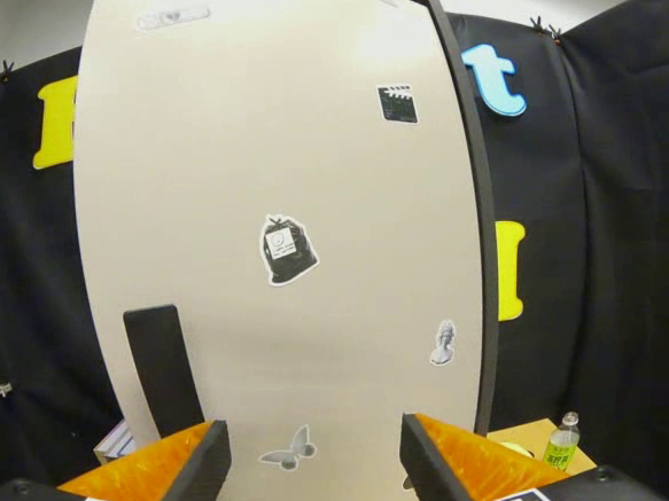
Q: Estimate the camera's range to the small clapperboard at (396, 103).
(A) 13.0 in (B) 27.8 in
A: (A)
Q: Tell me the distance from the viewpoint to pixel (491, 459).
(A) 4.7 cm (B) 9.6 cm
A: (B)
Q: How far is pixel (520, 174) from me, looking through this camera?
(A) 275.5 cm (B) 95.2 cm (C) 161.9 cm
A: (B)
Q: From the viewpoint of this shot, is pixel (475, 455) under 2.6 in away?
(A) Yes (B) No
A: (B)
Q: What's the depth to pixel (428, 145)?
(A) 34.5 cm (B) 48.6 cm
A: (A)
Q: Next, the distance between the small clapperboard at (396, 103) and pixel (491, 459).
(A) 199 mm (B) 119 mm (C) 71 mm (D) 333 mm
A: (D)
